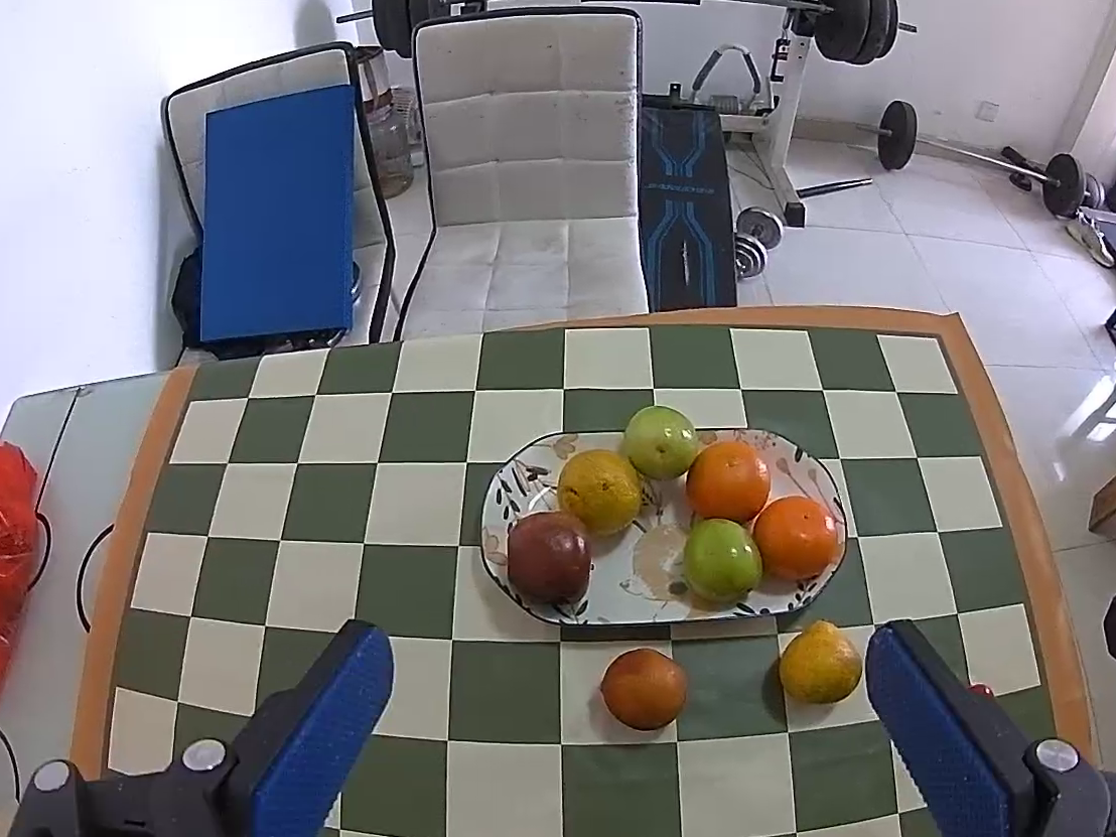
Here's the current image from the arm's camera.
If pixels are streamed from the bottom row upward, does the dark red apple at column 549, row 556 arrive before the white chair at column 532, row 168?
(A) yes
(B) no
A

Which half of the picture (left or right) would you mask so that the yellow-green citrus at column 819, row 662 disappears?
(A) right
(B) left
A

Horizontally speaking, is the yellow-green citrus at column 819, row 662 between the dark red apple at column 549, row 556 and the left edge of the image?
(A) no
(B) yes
A

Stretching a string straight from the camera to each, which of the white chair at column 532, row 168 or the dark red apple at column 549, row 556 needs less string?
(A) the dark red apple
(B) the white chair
A

